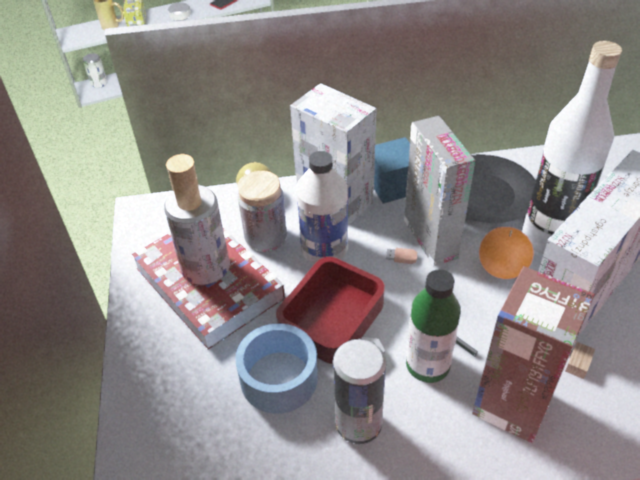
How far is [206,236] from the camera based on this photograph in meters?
0.827

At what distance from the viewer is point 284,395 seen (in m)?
0.766

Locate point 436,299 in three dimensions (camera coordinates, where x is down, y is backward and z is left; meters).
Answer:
(0.063, -0.722, -0.123)

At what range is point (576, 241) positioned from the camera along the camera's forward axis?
0.741 m

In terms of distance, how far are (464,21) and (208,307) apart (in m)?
0.766

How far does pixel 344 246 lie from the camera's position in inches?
37.21

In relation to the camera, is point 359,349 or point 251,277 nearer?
point 359,349

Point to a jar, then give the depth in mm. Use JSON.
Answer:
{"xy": [262, 211], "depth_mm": 904}

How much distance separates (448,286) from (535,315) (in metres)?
0.099

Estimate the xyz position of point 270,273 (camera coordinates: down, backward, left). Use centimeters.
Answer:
(4.4, -90.1, 6.5)

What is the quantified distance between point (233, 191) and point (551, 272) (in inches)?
19.80

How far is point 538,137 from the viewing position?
1517mm

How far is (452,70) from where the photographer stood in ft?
4.442

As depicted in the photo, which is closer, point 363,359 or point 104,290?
point 363,359

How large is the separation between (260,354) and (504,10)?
2.724ft

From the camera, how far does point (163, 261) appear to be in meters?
0.922

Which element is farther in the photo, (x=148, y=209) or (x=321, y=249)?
(x=148, y=209)

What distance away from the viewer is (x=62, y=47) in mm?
2490
